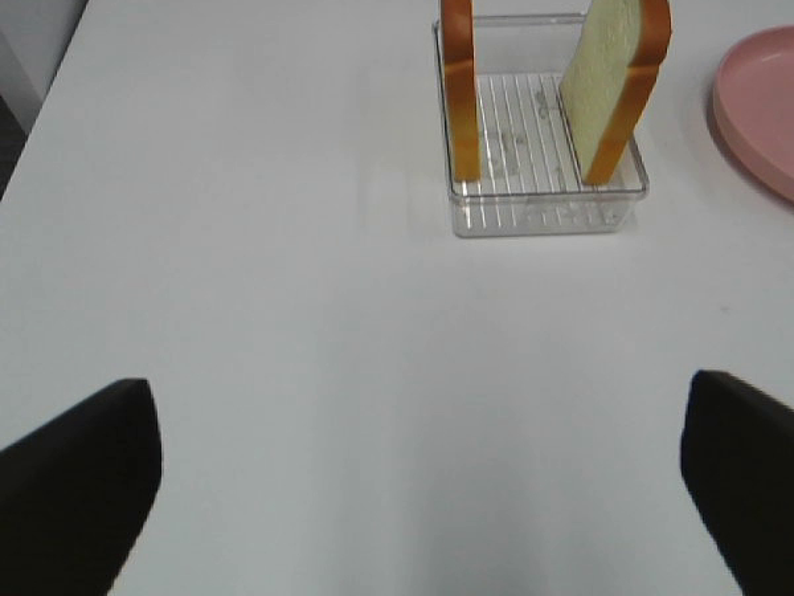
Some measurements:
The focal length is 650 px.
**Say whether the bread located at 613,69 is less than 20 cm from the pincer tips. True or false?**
false

